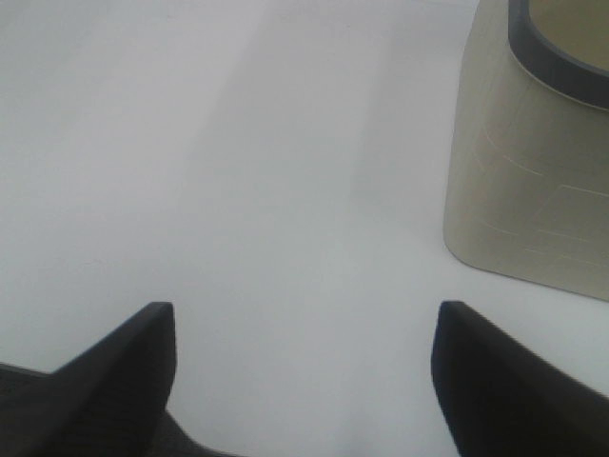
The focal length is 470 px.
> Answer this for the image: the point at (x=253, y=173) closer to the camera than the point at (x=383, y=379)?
no
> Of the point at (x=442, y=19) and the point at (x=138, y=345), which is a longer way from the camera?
the point at (x=442, y=19)
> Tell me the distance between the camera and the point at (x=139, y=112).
roughly 49.0 cm
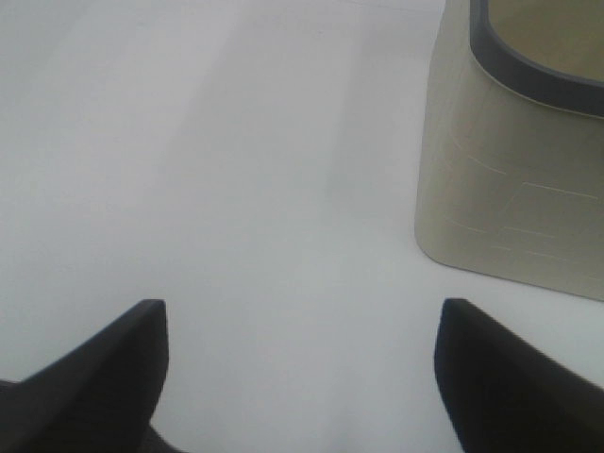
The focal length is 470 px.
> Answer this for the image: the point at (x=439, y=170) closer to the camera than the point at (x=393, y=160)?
yes
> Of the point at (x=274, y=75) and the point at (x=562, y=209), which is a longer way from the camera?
the point at (x=274, y=75)
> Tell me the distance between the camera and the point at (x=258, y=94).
roughly 52.8 cm
